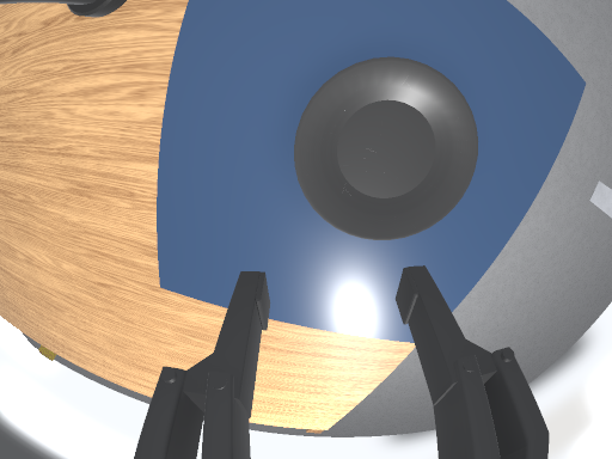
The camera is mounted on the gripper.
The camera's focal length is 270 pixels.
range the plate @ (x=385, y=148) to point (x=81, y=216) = 0.36 m
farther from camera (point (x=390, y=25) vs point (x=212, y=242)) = point (x=212, y=242)
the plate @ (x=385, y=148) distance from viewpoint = 0.21 m
